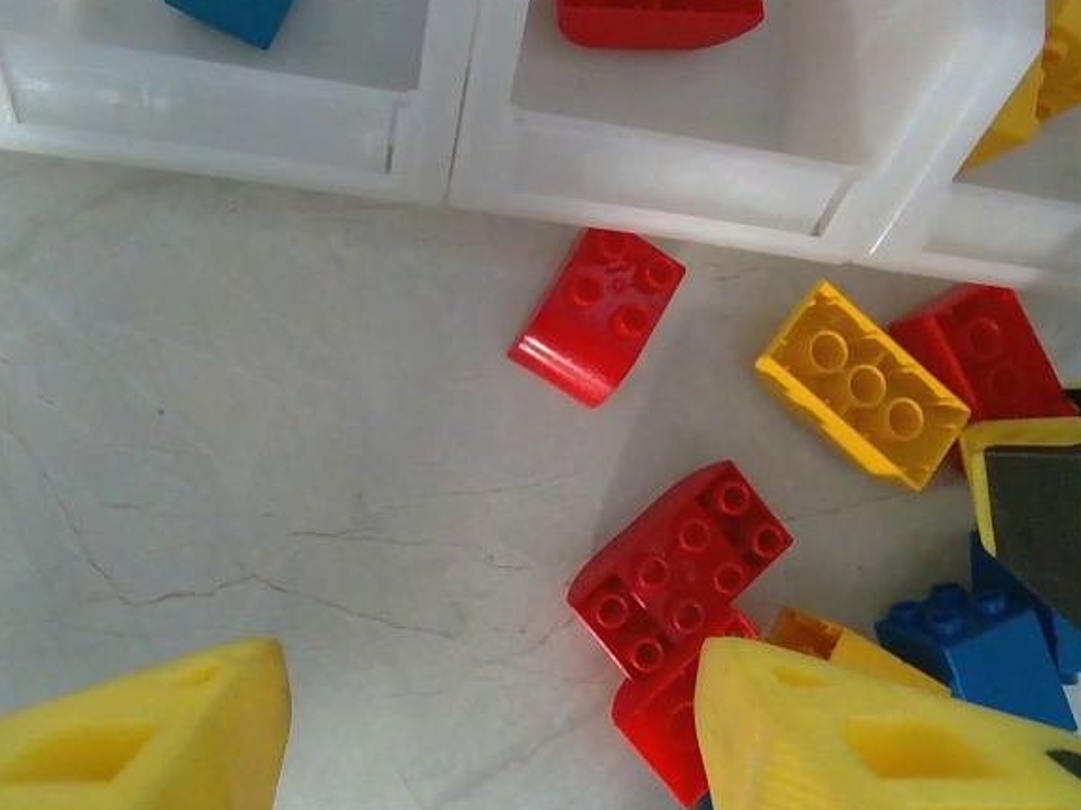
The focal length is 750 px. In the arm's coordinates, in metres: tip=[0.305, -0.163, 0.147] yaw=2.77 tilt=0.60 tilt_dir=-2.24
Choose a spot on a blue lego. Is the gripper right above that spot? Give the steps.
Blue lego: pixel (979, 642)
Where the gripper would land: (405, 568)
Error right in the image ≈ 0.162 m
Error up in the image ≈ -0.023 m
Image right, in the arm's axes = (cos(yaw), sin(yaw)) = (cos(2.77), sin(2.77)) = (-0.932, 0.363)
Image up, in the arm's axes = (-sin(yaw), cos(yaw)) = (-0.363, -0.932)
Move = error right × image right + error up × image up = 0.162 × (-0.932, 0.363) + (-0.023) × (-0.363, -0.932) = (-0.143, 0.080) m
Target = tip + move = (0.305, -0.163) + (-0.143, 0.080) = (0.162, -0.083) m
Distance to move = √((-0.143)² + 0.080²) = 0.164 m
Lined up (within 0.02 m)? 0.164 ≥ 0.02, so no
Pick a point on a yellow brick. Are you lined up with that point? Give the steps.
Yellow brick: pixel (835, 371)
Where the gripper would land: (405, 568)
Error right in the image ≈ 0.128 m
Error up in the image ≈ 0.056 m
Image right, in the arm's axes = (cos(yaw), sin(yaw)) = (cos(2.77), sin(2.77)) = (-0.932, 0.363)
Image up, in the arm's axes = (-sin(yaw), cos(yaw)) = (-0.363, -0.932)
Move = error right × image right + error up × image up = 0.128 × (-0.932, 0.363) + 0.056 × (-0.363, -0.932) = (-0.140, -0.006) m
Target = tip + move = (0.305, -0.163) + (-0.140, -0.006) = (0.165, -0.169) m
Distance to move = √((-0.140)² + (-0.006)²) = 0.140 m
Lined up (within 0.02 m)? 0.140 ≥ 0.02, so no
